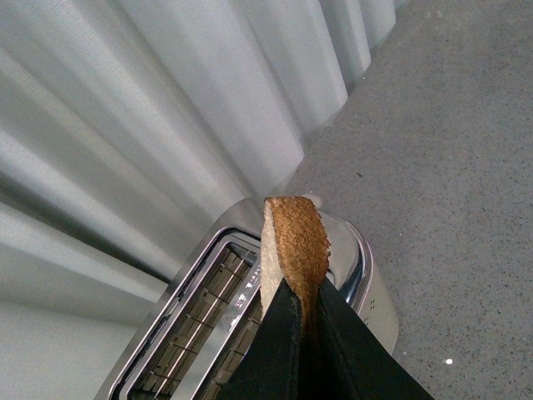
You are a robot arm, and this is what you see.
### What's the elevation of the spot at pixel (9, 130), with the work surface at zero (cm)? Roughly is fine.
33cm.

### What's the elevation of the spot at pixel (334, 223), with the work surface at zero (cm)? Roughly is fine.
18cm.

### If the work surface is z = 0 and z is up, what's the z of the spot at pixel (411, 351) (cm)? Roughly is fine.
0cm.

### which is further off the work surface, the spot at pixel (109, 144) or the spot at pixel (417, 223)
The spot at pixel (109, 144).

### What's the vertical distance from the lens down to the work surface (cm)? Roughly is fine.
40cm.

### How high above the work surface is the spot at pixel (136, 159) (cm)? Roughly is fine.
21cm.

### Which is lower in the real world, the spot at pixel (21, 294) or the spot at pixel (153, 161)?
The spot at pixel (153, 161).

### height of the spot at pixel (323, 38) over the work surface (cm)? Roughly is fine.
13cm.

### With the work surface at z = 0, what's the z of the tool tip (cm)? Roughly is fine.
31cm.

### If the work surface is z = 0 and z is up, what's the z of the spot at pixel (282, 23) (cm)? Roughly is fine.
18cm.

